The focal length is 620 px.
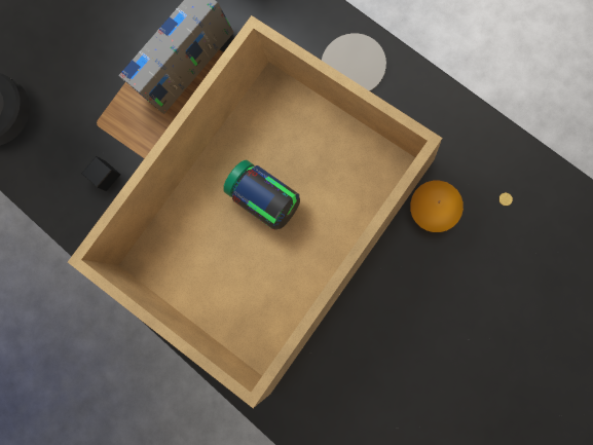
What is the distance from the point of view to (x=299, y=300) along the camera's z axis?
87.9cm

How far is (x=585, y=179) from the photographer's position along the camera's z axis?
0.85 metres

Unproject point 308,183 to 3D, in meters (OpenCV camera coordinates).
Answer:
(0.018, -0.057, 0.898)

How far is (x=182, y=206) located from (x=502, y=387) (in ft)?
1.68

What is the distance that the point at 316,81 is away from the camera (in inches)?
33.74

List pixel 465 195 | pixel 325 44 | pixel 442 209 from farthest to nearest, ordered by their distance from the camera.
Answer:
pixel 325 44 → pixel 465 195 → pixel 442 209

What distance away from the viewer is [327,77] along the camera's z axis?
801mm

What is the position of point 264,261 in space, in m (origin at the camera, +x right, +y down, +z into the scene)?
(-0.045, 0.055, 0.893)

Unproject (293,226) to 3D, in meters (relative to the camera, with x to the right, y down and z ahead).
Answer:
(-0.004, 0.006, 0.893)

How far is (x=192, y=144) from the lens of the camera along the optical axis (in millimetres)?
879

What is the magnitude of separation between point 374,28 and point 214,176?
1.070ft

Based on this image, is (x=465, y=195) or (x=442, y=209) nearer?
(x=442, y=209)

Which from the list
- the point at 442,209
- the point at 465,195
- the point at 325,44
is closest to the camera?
the point at 442,209

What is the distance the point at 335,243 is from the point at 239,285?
0.487ft

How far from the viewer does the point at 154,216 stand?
92.2cm

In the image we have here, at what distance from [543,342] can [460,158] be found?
0.895 ft

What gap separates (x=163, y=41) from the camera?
85.1 cm

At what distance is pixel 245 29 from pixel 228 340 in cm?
42.8

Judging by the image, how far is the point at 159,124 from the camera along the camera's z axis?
942mm

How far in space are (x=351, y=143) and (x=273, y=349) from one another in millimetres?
313

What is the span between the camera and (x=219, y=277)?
0.90 metres
